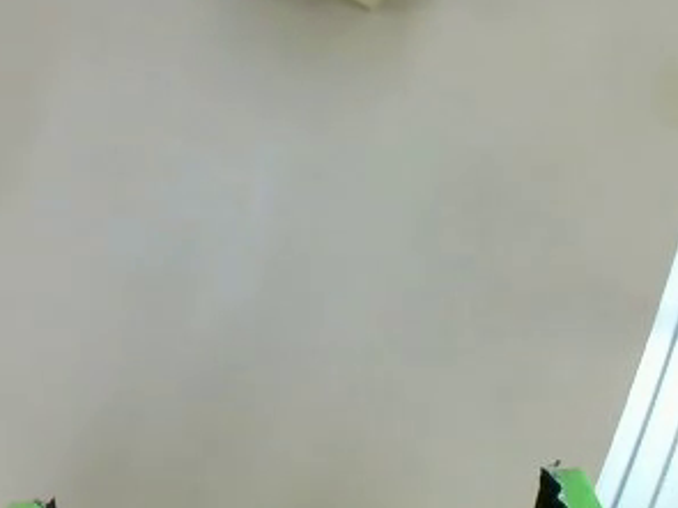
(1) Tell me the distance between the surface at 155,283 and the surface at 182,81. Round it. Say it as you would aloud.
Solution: Four inches.
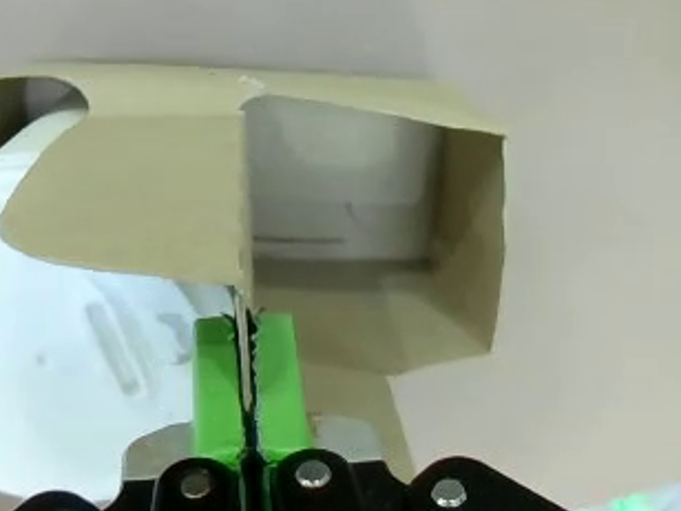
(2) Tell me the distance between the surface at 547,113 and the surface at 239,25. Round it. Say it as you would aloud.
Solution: Six inches.
